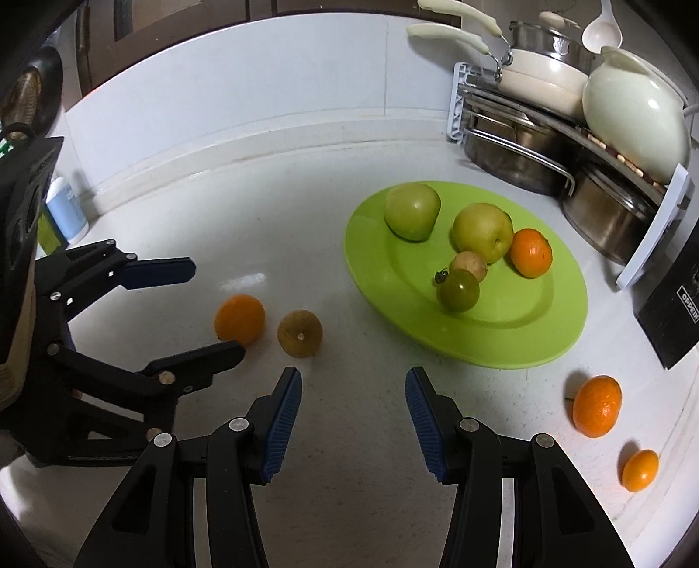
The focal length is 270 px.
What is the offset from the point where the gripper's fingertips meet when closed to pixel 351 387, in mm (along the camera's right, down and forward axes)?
(-3, 14, 22)

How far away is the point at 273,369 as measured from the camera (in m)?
0.158

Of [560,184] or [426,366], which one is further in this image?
[560,184]

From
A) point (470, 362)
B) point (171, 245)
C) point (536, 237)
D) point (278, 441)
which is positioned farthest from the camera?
point (171, 245)

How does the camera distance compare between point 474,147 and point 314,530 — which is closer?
point 314,530

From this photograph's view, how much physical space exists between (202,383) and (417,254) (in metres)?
0.181

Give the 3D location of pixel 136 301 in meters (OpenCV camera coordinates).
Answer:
(-0.207, 0.001, 0.194)

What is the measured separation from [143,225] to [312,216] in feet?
0.828

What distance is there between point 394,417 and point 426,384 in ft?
0.164

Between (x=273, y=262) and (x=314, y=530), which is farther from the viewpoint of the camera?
(x=273, y=262)

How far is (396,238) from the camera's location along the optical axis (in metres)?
0.226

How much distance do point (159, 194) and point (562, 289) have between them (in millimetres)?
554

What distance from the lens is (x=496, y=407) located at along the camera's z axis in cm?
13.8

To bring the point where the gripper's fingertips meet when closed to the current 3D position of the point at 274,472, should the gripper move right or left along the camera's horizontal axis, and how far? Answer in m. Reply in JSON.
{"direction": "left", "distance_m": 0.025}

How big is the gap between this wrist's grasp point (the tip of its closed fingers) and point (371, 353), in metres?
0.037

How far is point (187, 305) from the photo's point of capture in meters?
0.191

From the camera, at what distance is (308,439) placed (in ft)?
0.431

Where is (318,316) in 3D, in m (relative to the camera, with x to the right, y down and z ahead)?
(-0.024, 0.011, 0.184)

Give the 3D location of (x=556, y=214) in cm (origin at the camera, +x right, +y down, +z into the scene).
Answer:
(28.6, -12.1, 28.6)

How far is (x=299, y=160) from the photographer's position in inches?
14.25

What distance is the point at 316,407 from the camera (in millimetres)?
143

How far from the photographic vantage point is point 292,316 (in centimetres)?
15.5

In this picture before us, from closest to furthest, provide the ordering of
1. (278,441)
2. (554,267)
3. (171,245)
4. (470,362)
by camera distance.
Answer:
(278,441), (470,362), (554,267), (171,245)

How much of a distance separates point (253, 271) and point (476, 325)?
177 millimetres

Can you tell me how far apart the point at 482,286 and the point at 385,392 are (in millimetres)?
113

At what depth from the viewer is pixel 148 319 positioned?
182 mm

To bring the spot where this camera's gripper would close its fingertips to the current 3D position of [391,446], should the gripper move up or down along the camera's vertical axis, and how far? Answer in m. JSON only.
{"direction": "down", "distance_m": 0.042}
